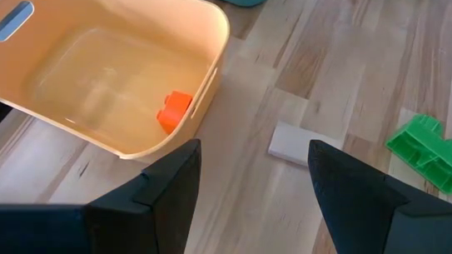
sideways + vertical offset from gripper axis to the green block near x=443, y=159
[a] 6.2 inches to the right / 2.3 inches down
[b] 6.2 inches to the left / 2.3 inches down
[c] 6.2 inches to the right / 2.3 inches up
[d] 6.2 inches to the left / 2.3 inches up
[a] 6.2 inches to the right / 2.3 inches down

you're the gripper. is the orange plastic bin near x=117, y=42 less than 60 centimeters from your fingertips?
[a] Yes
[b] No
[a] Yes

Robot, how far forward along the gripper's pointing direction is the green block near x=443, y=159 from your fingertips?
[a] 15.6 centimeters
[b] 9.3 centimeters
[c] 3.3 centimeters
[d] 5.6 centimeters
[b] 9.3 centimeters

